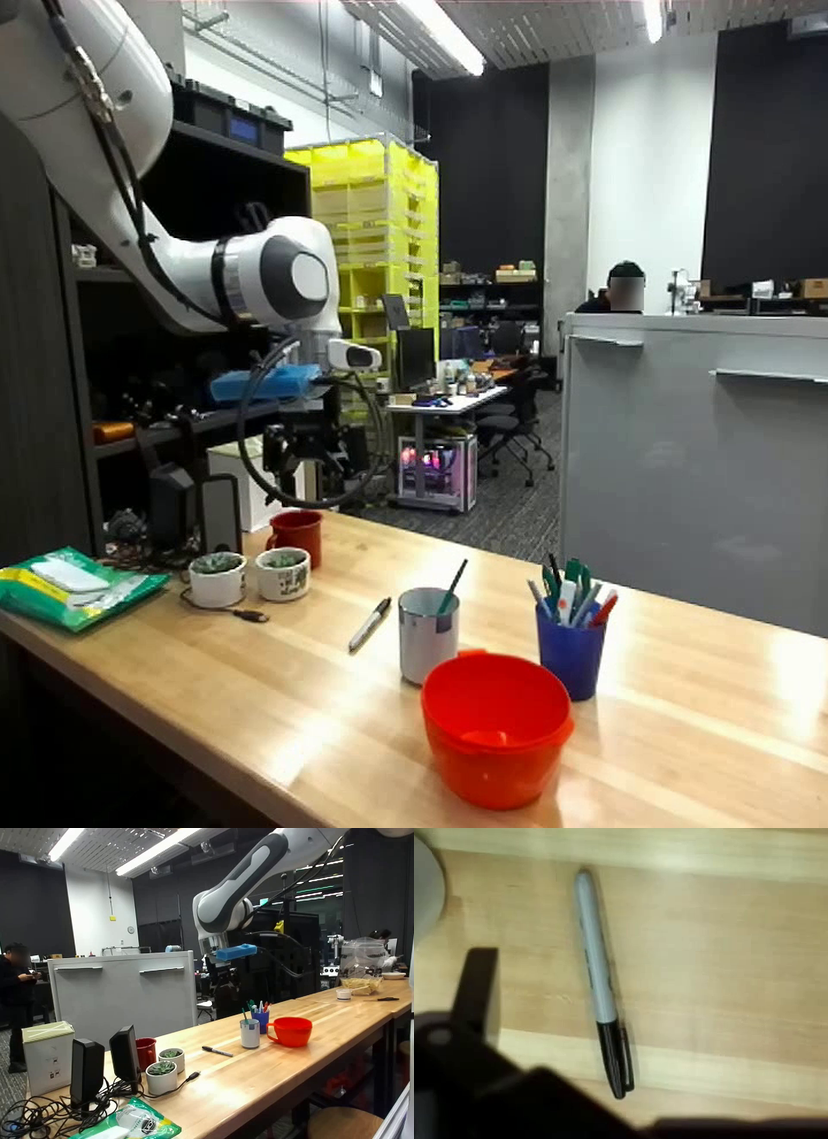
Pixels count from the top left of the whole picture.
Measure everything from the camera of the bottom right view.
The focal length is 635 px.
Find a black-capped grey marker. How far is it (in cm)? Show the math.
Pixel: (600, 980)
Endpoints: (581, 867), (624, 1097)
Apparent span = sqrt((624 - 581)^2 + (1097 - 867)^2) = 234 px
True span: about 13.9 cm
Depth = focal length * true span / apparent span = 635 * 13.9 / 234 = 37.7 cm
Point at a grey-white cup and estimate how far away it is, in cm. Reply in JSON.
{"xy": [419, 882], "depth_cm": 31.4}
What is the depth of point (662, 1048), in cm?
37.7
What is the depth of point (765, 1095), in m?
0.377
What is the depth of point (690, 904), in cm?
35.1
